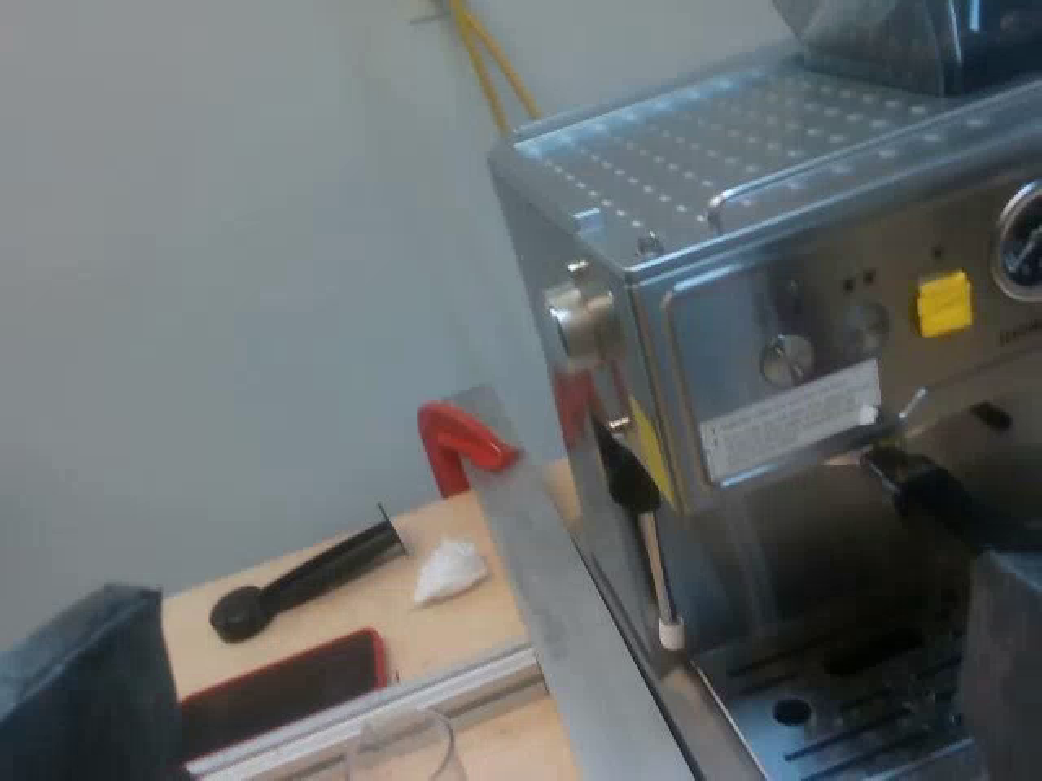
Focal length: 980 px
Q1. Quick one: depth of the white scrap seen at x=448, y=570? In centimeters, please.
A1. 72.6 centimeters

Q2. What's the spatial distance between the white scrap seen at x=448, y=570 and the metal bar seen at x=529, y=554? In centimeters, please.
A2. 8.2 centimeters

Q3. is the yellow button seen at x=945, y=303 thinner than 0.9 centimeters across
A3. no

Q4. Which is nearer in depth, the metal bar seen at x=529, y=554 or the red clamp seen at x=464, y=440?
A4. the metal bar

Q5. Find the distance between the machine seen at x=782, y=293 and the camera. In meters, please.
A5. 0.334 meters

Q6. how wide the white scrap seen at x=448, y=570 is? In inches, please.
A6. 1.4 inches

